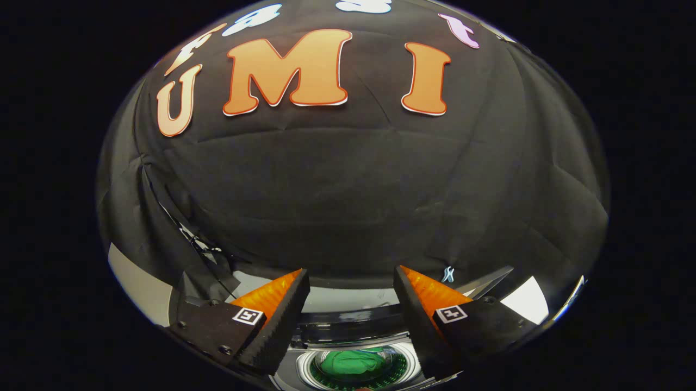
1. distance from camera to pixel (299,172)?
54.6 cm
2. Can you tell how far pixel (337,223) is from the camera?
68.6 cm
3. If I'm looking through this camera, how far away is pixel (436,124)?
50.0 cm
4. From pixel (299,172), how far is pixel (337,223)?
27.7 cm
